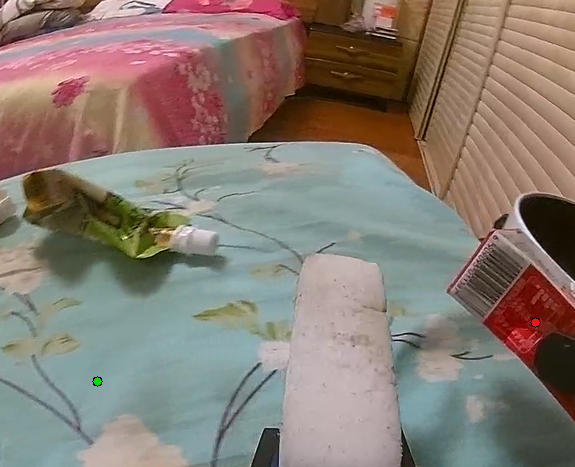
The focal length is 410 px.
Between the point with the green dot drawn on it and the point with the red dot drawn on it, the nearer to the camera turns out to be the point with the red dot drawn on it.
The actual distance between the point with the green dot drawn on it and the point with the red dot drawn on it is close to 200 mm.
